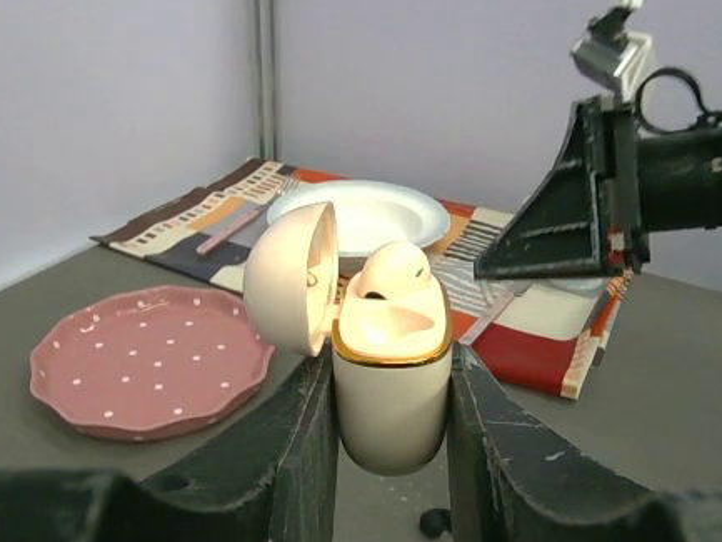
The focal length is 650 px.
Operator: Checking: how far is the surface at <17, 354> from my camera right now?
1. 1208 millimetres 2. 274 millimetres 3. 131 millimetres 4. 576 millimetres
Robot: 4
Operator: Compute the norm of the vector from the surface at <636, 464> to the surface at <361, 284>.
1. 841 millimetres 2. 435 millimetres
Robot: 2
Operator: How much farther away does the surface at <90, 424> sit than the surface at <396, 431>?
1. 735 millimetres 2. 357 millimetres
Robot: 2
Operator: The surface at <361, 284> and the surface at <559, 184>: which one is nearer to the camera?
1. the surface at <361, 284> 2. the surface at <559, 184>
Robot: 1
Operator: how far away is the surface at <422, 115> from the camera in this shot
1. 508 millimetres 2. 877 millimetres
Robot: 2
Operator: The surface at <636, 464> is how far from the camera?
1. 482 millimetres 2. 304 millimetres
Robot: 1
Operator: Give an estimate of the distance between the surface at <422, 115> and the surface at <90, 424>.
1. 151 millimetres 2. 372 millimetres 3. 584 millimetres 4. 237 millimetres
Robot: 3
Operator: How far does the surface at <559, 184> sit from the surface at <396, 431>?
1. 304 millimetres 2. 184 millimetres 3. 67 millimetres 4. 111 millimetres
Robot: 1
